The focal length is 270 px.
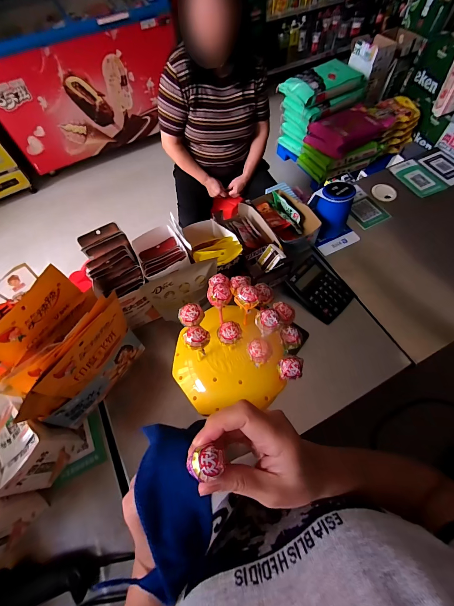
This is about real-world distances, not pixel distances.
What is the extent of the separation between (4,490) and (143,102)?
247.4 centimetres

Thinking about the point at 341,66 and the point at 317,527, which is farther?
the point at 341,66

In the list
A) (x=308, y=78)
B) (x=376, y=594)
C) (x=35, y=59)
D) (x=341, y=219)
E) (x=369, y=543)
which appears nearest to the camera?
(x=376, y=594)

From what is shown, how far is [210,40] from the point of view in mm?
891

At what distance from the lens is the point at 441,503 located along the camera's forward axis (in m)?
0.274

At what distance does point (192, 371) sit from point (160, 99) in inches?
42.98

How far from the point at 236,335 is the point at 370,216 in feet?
2.377

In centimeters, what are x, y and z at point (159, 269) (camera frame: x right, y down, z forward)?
(-13.0, -6.5, 51.3)

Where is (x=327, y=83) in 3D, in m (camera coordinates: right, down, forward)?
(0.692, -1.502, 1.825)

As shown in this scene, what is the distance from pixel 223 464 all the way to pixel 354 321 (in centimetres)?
51.8

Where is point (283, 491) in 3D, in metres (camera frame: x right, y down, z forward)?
(0.042, 0.140, 0.198)

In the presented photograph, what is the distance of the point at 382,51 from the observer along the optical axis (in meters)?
1.916

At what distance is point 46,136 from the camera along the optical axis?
1.832m

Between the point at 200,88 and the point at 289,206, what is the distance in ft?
2.201

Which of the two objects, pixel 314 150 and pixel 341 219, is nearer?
pixel 341 219

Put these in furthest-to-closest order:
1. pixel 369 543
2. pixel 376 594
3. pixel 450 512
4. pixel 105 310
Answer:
1. pixel 105 310
2. pixel 450 512
3. pixel 369 543
4. pixel 376 594

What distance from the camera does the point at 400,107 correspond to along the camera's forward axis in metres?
2.123

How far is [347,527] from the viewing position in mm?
214

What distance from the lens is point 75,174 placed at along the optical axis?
2.167 m

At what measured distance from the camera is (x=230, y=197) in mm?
1276

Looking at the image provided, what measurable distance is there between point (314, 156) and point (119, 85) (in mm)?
1481

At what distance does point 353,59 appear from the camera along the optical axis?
78.98 inches

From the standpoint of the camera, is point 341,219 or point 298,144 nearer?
point 341,219
